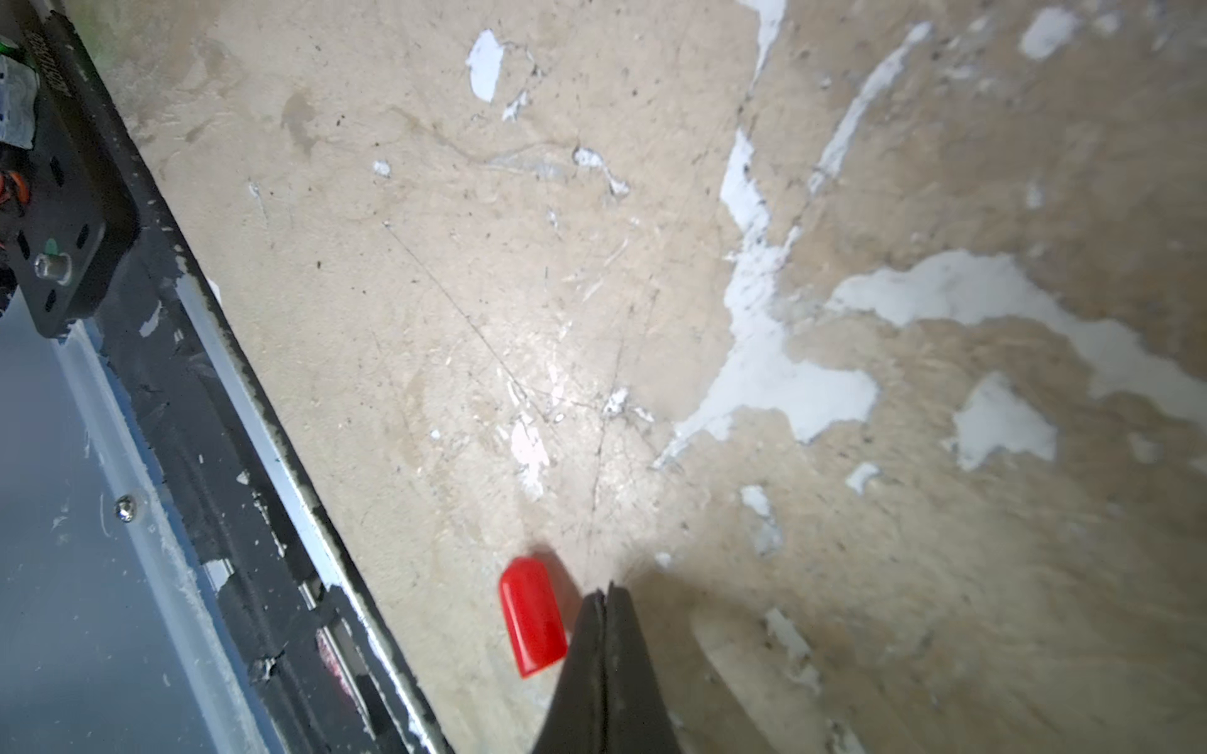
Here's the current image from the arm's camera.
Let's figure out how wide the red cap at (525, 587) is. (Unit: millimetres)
13
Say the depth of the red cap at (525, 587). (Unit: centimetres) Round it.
11
